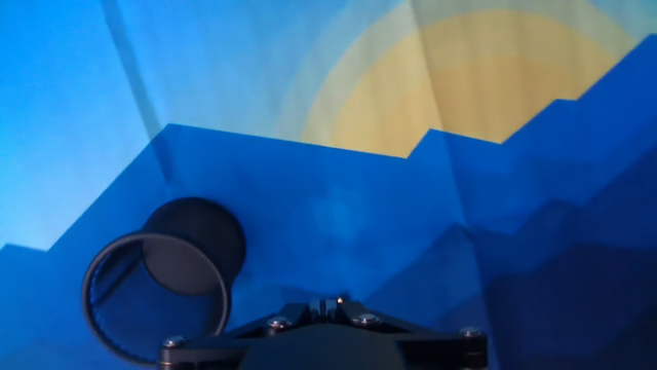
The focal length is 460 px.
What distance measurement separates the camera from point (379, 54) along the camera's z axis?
358 mm

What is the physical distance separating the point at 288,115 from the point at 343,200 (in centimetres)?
8.1

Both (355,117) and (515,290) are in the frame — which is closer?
(355,117)

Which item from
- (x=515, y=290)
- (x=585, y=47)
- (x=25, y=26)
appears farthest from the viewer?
(x=515, y=290)

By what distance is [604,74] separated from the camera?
370 mm

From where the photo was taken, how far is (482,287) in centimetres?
39.5

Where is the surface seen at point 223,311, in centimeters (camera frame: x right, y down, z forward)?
(-6.6, 8.0, 28.2)

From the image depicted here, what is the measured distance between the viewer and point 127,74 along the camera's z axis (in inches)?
13.80

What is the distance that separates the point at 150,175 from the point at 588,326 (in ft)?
1.287

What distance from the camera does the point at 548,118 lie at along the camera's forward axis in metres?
0.374

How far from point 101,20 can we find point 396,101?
22.9cm

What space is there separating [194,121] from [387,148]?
6.00 inches

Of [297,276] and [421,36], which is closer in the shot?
[421,36]

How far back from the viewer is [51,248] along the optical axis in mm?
371

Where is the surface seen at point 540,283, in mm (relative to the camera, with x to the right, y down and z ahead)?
(178, 87, 398)

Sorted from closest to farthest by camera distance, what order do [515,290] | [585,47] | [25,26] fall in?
[25,26] → [585,47] → [515,290]

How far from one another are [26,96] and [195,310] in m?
0.208

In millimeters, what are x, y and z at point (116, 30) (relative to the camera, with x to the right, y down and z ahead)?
(-159, -111, 345)

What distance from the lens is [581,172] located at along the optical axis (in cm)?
38.3

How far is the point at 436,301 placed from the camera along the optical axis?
39.6 centimetres

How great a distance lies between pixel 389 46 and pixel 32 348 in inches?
15.01

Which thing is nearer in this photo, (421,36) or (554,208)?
(421,36)

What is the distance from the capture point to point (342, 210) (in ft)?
1.238
